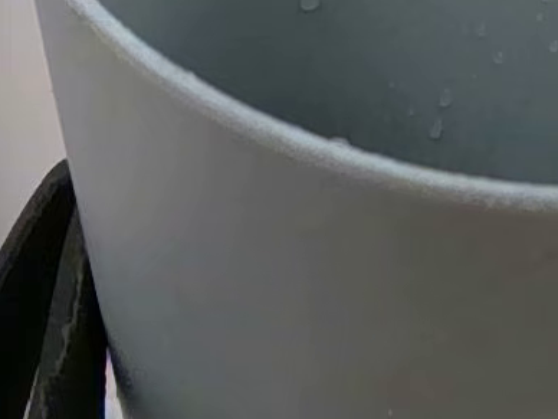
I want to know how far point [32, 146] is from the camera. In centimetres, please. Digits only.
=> 16.7
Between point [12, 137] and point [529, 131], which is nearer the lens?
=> point [529, 131]
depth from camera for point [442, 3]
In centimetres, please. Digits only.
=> 13.2
